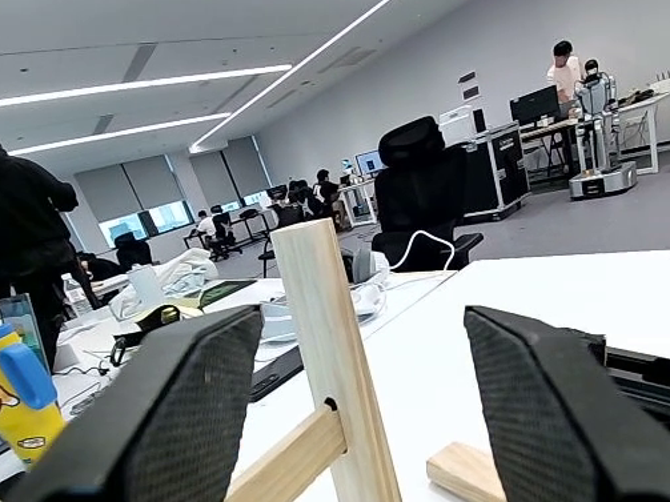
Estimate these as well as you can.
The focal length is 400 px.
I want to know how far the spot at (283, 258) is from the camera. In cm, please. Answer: Around 21.2 centimeters.
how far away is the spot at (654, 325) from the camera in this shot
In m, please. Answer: I'd estimate 0.408 meters.
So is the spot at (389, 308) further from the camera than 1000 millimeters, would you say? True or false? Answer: False
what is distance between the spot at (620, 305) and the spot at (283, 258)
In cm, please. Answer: 45.7 centimeters or so.
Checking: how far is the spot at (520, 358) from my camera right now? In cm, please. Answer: Estimated at 6.9 centimeters.
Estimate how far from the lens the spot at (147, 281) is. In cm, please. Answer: I'd estimate 145.3 centimeters.
